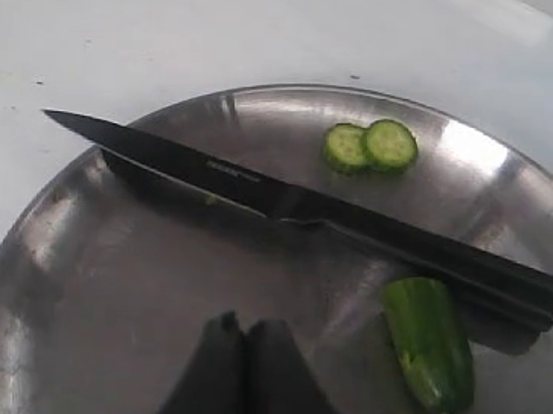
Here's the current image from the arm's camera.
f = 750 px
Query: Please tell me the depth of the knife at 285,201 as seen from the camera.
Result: approx. 0.319 m
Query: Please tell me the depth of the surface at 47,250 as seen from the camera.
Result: approx. 0.317 m
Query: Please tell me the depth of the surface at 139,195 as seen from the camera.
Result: approx. 0.338 m
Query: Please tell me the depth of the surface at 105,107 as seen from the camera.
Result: approx. 0.381 m
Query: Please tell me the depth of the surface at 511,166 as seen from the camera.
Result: approx. 0.344 m
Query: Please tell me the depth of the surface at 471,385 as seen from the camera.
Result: approx. 0.276 m
